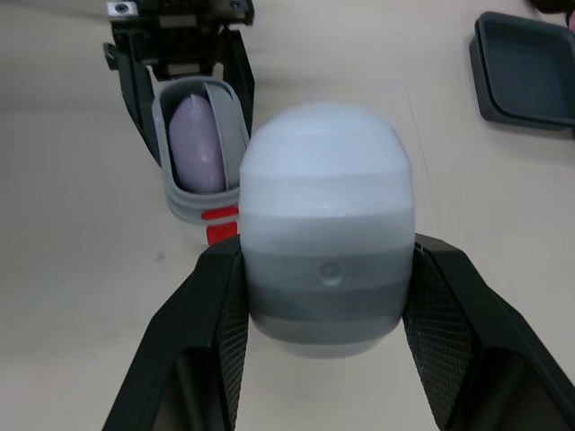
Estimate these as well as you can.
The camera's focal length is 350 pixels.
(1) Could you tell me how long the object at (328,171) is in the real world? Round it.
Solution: 6 centimeters
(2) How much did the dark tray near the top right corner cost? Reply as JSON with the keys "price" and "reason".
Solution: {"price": null, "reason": "The photo doesn't show what the tray cost, so I can't tell."}
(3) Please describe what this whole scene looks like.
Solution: A pale, rounded object fills the middle of the view, between two black gripper fingers, over a plain light surface. Behind it at the upper left is a grey container with a purple object inside and red pieces by its edge, next to some black mechanical parts. A dark tray sits near the top right corner.
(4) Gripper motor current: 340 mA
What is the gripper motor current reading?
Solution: The gripper motor current reads 340 mA.
